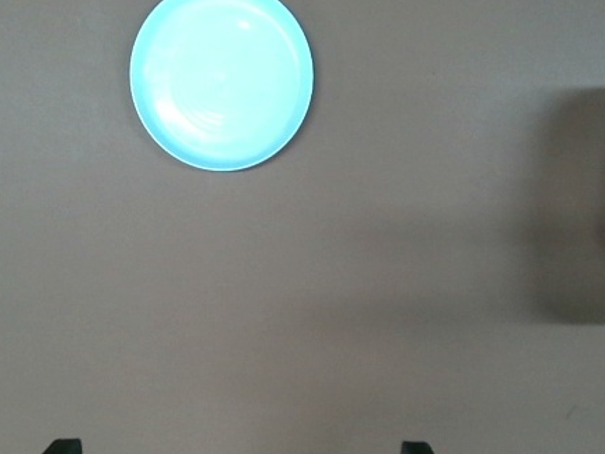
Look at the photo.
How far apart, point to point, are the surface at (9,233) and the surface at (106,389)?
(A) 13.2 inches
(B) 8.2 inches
B
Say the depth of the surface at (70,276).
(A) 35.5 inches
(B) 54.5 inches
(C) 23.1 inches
C
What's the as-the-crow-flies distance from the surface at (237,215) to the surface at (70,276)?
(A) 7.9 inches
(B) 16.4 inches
A
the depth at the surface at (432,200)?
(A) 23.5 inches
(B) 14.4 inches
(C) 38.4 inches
A
